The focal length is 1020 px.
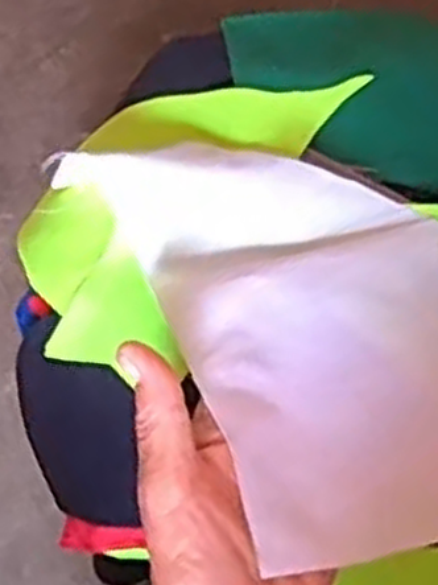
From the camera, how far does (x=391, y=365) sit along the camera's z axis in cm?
44.2

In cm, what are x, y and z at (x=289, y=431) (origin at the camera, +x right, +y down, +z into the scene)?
(2.9, 5.6, 42.4)

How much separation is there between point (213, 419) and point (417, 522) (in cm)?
9.1

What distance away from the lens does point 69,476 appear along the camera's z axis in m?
0.486

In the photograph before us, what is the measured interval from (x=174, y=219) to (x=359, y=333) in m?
0.104

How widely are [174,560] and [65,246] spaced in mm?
176

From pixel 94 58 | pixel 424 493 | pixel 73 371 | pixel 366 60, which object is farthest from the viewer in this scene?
pixel 94 58

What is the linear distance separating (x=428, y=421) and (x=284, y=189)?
126 millimetres

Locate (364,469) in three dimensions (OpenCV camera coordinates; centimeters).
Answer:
(5.9, 7.1, 42.4)

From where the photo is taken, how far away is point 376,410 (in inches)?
17.11

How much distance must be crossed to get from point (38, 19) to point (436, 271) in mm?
782

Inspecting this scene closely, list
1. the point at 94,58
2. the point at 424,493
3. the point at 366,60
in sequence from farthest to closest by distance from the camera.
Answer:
the point at 94,58, the point at 366,60, the point at 424,493

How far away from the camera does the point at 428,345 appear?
0.445m

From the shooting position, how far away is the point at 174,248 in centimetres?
48.3

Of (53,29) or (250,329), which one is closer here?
(250,329)

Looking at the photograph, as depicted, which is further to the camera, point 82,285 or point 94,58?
point 94,58

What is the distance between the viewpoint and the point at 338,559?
1.332 ft

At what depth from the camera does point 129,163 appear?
1.594 ft

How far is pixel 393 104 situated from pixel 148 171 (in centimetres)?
13.2

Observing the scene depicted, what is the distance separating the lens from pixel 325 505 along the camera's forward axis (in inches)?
16.29

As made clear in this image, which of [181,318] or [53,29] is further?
[53,29]

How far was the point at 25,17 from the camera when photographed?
3.666ft

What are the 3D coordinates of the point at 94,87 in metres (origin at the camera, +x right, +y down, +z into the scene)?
(-0.133, -0.218, 1.078)
